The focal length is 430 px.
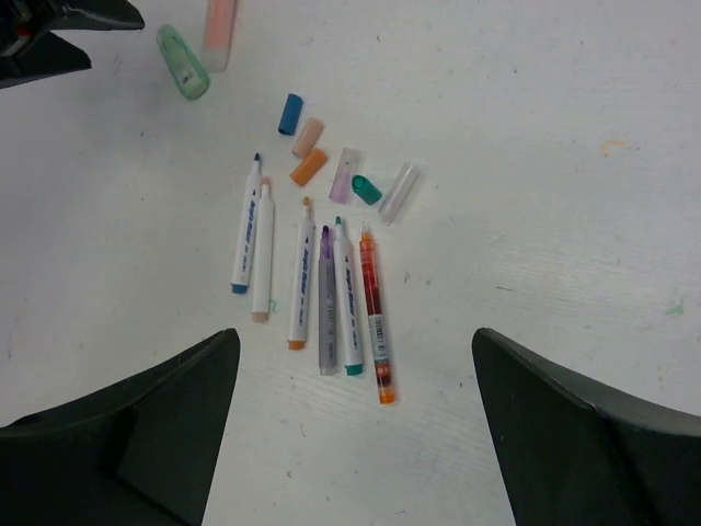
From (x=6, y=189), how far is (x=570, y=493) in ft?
1.886

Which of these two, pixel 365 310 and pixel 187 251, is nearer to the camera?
pixel 365 310

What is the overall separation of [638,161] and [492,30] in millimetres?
133

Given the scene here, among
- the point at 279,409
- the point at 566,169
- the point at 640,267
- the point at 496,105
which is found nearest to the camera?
the point at 640,267

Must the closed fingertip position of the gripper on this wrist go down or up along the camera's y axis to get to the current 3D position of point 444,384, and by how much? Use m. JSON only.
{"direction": "down", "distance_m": 0.055}

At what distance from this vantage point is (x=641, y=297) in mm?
245

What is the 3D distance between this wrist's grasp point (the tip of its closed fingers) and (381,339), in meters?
0.144

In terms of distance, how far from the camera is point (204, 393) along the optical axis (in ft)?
0.380

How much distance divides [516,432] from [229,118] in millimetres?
341

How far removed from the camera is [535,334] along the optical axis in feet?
0.856

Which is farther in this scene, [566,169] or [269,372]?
[269,372]

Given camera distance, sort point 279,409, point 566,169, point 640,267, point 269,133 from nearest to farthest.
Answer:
point 640,267 → point 566,169 → point 279,409 → point 269,133

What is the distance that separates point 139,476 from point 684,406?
0.875 ft

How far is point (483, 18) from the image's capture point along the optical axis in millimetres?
301

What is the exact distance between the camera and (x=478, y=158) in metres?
0.288

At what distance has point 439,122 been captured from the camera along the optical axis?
0.301 metres

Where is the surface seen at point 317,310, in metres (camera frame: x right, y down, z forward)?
(-0.030, 0.029, 0.311)

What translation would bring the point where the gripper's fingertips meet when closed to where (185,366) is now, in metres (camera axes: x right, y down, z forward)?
(-0.042, 0.006, -0.042)

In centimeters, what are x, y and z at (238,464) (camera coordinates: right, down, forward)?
(-8.9, 14.4, 31.6)

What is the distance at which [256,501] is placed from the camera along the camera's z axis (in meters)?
0.308

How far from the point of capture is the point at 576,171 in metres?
0.266

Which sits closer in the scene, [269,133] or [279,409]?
[279,409]

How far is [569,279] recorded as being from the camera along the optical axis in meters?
0.259

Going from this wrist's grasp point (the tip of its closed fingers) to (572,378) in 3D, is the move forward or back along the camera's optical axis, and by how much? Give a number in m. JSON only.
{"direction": "back", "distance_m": 0.049}

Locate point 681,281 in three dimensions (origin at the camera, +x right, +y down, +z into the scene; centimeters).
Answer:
(18.1, 0.6, 23.9)

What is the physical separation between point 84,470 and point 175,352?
306mm

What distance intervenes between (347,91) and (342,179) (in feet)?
0.242
